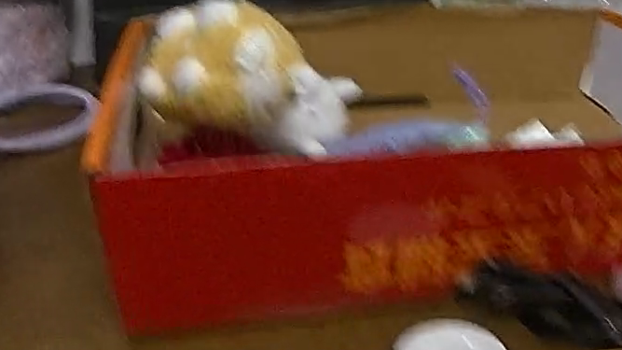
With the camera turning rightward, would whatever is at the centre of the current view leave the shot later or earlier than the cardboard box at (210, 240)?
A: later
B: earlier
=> A
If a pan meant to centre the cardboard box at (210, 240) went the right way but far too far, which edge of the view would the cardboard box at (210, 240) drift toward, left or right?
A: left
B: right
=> B
